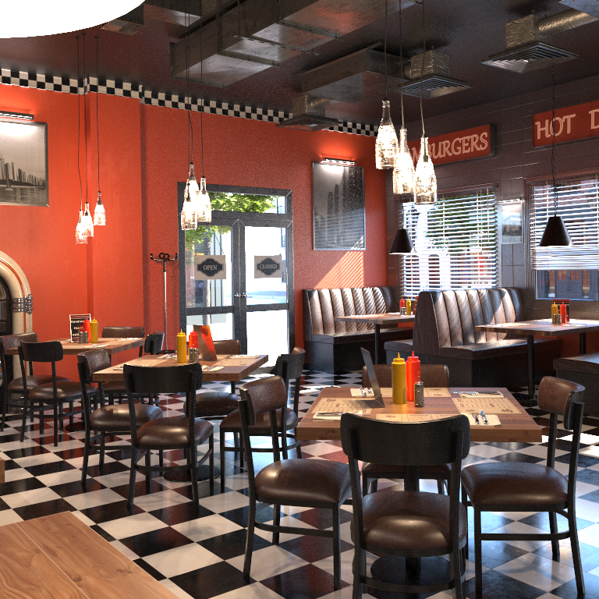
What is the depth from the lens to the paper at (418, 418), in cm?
286.7
